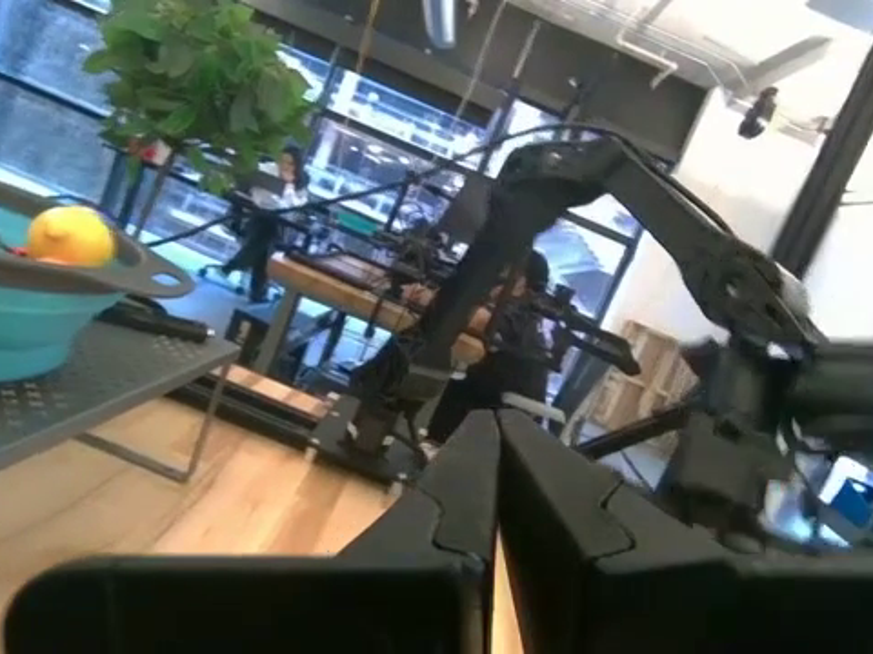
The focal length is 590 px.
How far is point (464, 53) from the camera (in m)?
4.141
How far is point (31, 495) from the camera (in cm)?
44.0
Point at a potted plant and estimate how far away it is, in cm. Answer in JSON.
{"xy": [204, 91], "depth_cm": 52.1}
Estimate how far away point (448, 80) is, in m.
4.183
